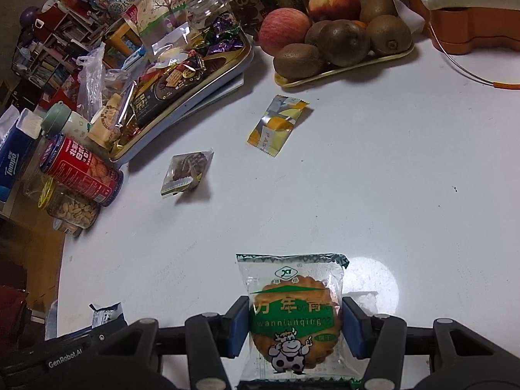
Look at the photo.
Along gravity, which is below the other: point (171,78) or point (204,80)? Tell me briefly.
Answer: Point (204,80) is lower.
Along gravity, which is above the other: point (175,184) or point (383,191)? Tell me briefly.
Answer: Point (175,184) is higher.
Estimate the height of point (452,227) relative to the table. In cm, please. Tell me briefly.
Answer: Its height is 0.0 centimeters.
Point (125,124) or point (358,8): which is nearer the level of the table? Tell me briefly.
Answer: It's point (358,8).
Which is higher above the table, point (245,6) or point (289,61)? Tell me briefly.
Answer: Point (245,6) is higher.
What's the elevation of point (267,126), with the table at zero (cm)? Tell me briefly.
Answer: It's 1.6 centimeters up.
